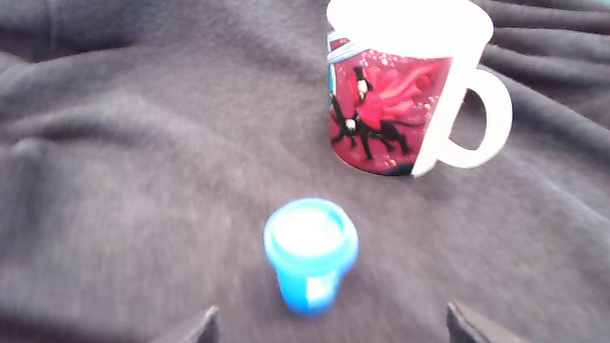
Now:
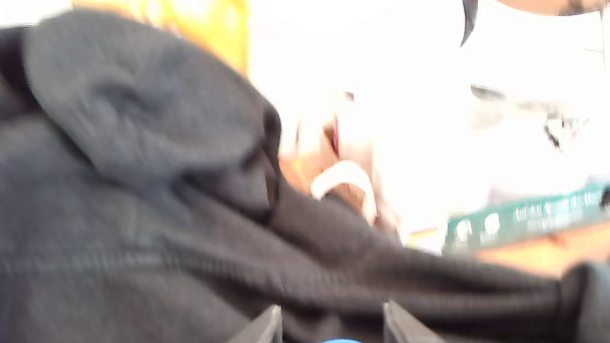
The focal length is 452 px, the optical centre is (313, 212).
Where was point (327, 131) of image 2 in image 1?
out of view
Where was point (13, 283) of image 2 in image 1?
out of view
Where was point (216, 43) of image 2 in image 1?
out of view
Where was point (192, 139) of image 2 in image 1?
out of view
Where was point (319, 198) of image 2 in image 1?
out of view
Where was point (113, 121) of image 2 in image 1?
out of view
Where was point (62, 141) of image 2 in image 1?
out of view
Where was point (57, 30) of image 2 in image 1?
out of view
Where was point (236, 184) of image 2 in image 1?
out of view
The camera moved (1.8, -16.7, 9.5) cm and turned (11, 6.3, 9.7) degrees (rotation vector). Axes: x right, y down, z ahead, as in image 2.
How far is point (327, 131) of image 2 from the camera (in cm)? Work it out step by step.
Same point in image 1: out of view, so can't triangulate
Estimated depth ~ 49.4 cm
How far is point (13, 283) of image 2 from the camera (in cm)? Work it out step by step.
Same point in image 1: out of view, so can't triangulate
Estimated depth ~ 26.7 cm
